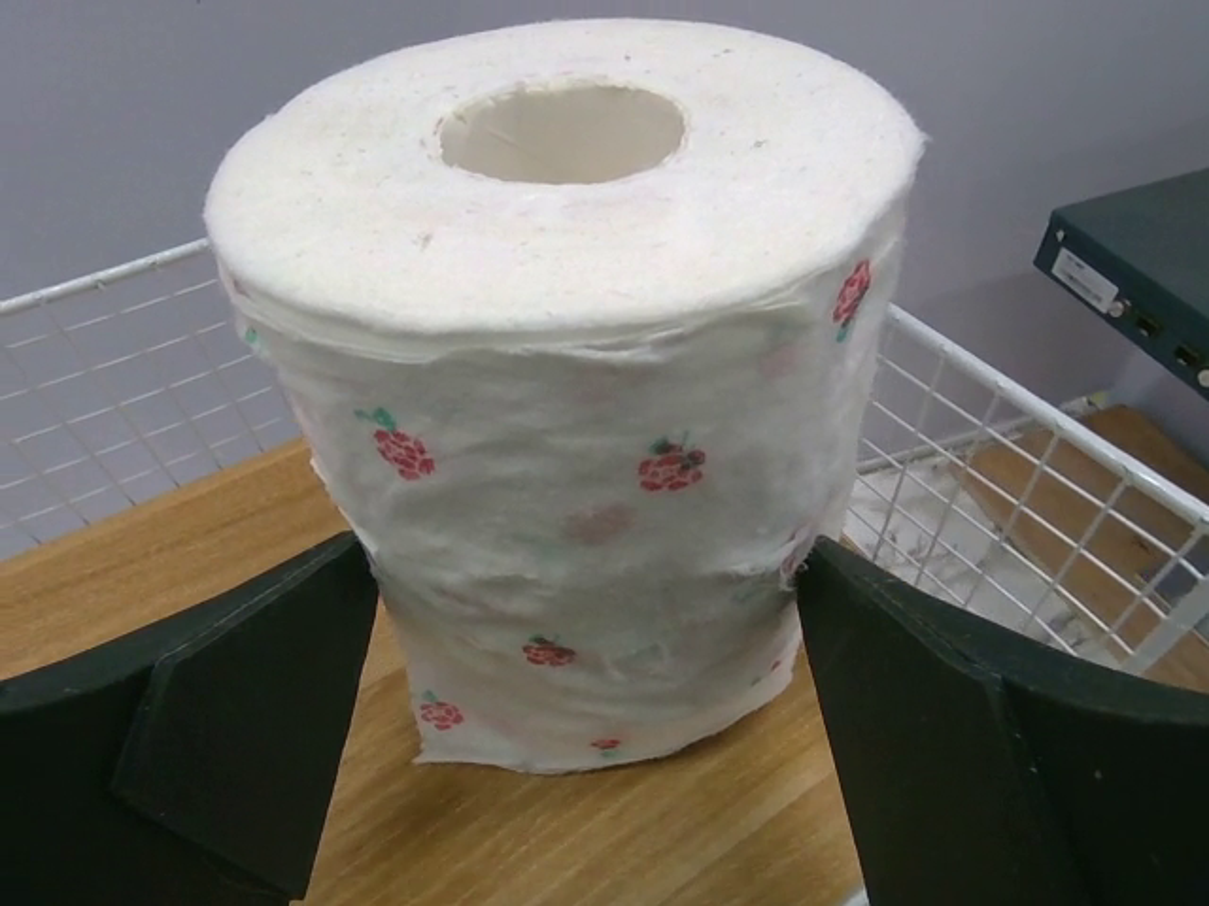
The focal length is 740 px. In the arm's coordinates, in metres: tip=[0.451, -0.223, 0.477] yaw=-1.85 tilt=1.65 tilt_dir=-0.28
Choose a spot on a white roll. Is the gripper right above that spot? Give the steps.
White roll: at (560, 274)
Spot straight below the gripper: (577, 555)
Offset right in the picture ≈ 0.003 m
Offset up in the picture ≈ -0.018 m, ignoring height (the point only appears above the landing spot because of the viewpoint)
Picture right, in the arm's axes = (cos(yaw), sin(yaw)) = (cos(-1.85), sin(-1.85)) = (-0.276, -0.961)
Picture up, in the arm's axes = (-sin(yaw), cos(yaw)) = (0.961, -0.276)
Move = offset right * picture right + offset up * picture up = 0.003 * (-0.276, -0.961) + (-0.018) * (0.961, -0.276) = (-0.018, 0.002) m
New position = tip + move = (0.451, -0.223) + (-0.018, 0.002) = (0.433, -0.221) m
Distance to move = sqrt((-0.018)^2 + 0.002^2) = 0.018 m
Lined up (within 0.02 m)? 0.018 < 0.02, so yes
